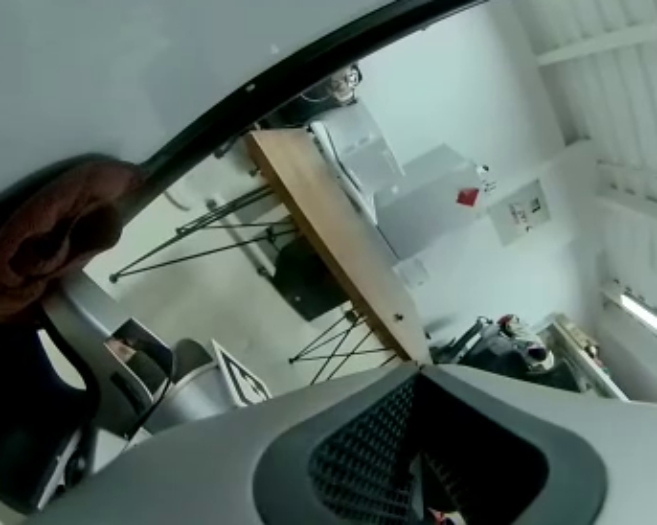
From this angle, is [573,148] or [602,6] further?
[573,148]

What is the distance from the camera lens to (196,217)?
1459 mm

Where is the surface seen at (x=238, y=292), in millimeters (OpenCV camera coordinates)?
(-458, 153, 1535)

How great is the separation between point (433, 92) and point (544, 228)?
174.0 centimetres

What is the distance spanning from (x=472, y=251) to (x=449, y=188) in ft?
2.907

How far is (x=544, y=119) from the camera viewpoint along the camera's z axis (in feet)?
6.497

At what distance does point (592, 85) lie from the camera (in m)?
1.436

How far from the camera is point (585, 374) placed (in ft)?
7.928

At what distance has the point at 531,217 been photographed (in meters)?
2.257

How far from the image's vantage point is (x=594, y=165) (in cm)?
193.2

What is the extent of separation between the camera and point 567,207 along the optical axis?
2.169 m

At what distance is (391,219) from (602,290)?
3091 mm

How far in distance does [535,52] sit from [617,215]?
1.913 m

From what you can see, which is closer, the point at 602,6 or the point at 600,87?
the point at 602,6

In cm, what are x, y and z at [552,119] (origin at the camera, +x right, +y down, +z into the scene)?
(207.1, -134.8, 196.4)

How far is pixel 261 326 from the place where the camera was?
5.096 ft

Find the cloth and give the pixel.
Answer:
(54,232)
